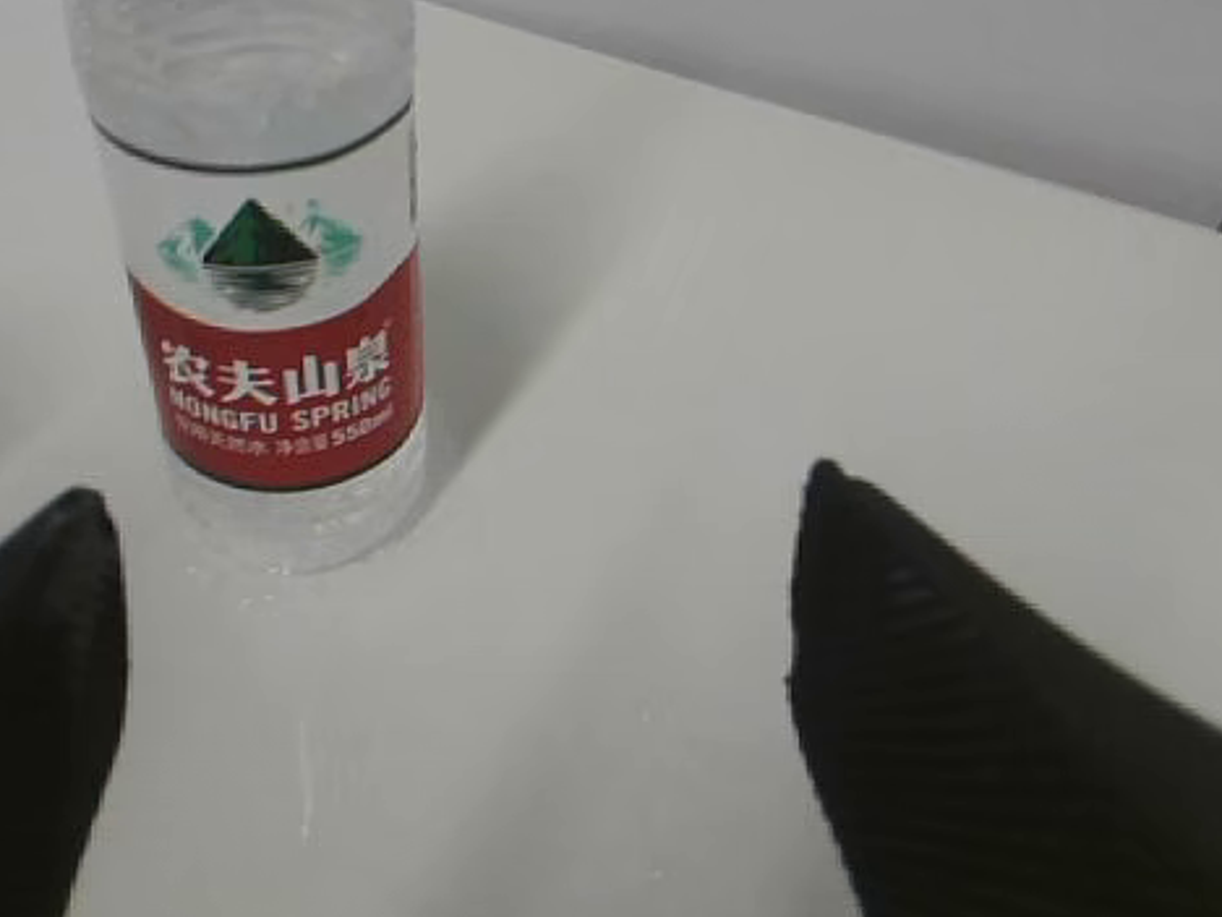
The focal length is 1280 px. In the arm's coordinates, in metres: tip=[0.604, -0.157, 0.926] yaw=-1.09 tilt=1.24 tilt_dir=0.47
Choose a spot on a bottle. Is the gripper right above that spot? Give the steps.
Bottle: at (275, 293)
Where the gripper would land: below the image
Error right in the image ~ -0.031 m
Error up in the image ~ 0.111 m
Image right, in the arm's axes = (cos(yaw), sin(yaw)) = (cos(-1.09), sin(-1.09)) = (0.462, -0.887)
Image up, in the arm's axes = (-sin(yaw), cos(yaw)) = (0.887, 0.462)
Move = error right * image right + error up * image up = -0.031 * (0.462, -0.887) + 0.111 * (0.887, 0.462) = (0.084, 0.079) m
Goal = tip + move = (0.604, -0.157) + (0.084, 0.079) = (0.688, -0.078) m
Distance to move = sqrt(0.084**2 + 0.079**2) = 0.115 m
Lined up (within 0.02 m)? 0.115 >= 0.02, so no
